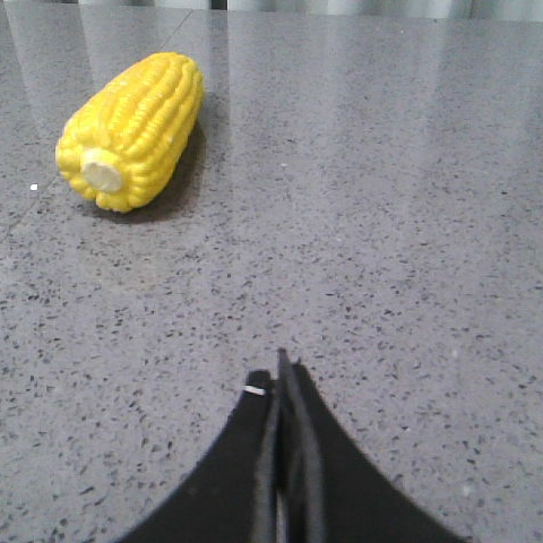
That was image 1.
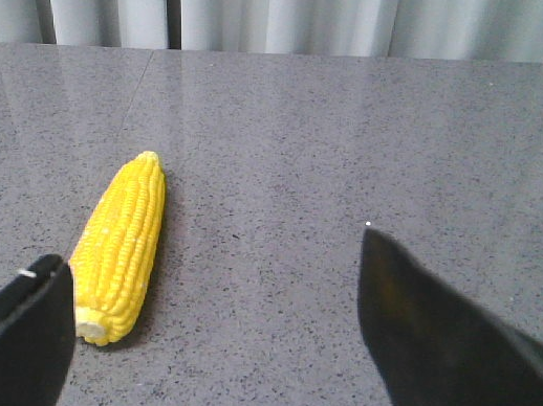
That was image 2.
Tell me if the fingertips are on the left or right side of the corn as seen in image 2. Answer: right
